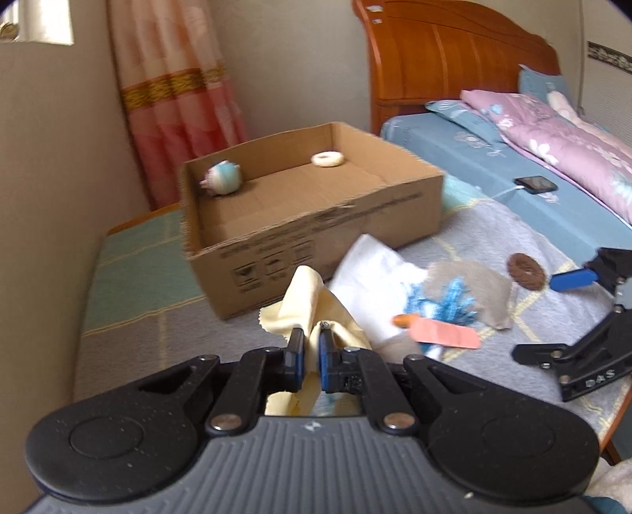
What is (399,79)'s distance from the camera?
1.008 m

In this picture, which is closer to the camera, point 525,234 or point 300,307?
point 300,307

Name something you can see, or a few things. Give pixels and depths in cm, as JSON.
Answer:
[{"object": "bunched yellow cloth", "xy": [304, 301], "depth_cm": 15.0}, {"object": "cardboard box", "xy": [316, 222], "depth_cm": 23.1}, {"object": "pink bandage", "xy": [446, 336], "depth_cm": 20.6}]

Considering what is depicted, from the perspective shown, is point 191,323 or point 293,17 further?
point 293,17

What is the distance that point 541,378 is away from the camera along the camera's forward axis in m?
0.170

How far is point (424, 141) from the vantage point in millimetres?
902

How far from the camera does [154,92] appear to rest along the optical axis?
58.7 cm

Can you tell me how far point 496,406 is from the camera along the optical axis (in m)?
0.056

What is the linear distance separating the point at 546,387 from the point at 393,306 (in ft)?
0.505

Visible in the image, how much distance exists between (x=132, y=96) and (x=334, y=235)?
2.361 ft

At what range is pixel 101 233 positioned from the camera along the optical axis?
39.1 cm

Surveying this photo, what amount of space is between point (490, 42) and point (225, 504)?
6.114ft

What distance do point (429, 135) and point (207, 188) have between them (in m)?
0.843

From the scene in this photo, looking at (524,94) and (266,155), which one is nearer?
(266,155)

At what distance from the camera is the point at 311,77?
1.069 metres

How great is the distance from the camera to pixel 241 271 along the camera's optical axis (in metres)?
0.227

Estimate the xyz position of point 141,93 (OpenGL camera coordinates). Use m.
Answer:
(-0.448, 0.451, -0.578)

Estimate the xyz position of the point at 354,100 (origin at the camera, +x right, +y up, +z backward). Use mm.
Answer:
(191, 757, -1193)
